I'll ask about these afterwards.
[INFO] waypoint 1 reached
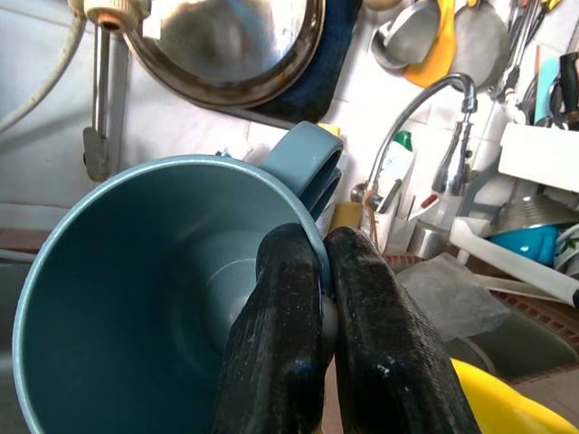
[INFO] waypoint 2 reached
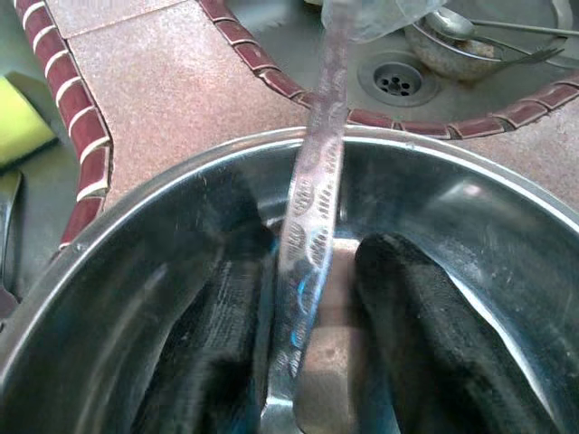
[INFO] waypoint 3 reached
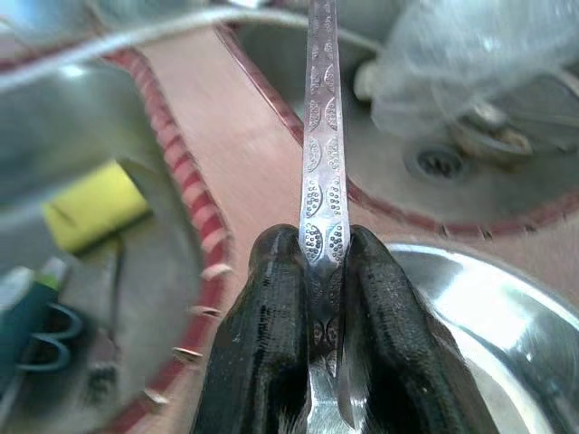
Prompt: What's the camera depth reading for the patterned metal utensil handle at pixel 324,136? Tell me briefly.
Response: Approximately 9.9 centimetres.

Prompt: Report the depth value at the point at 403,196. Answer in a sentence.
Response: The point at 403,196 sits about 39.3 centimetres away.

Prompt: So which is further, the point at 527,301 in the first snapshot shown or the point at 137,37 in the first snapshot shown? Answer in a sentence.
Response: The point at 527,301 in the first snapshot shown is farther.

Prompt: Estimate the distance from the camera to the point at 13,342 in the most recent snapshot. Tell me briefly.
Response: Maybe 27.0 centimetres.

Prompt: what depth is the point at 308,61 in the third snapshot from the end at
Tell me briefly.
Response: Approximately 52.0 centimetres.

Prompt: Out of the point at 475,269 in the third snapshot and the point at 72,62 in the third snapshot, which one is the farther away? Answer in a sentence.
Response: The more distant is the point at 72,62 in the third snapshot.

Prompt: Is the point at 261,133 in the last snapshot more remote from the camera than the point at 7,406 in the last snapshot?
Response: no

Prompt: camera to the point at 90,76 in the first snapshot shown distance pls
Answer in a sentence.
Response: Its depth is about 46.3 centimetres.

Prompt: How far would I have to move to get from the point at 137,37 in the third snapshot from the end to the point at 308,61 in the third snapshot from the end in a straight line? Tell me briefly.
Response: Around 22.5 centimetres, point to point.

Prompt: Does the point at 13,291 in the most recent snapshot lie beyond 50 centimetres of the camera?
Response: no

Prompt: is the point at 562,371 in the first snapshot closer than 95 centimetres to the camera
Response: yes

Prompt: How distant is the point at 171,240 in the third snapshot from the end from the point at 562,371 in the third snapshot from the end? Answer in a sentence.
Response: That's roughly 53.4 centimetres.

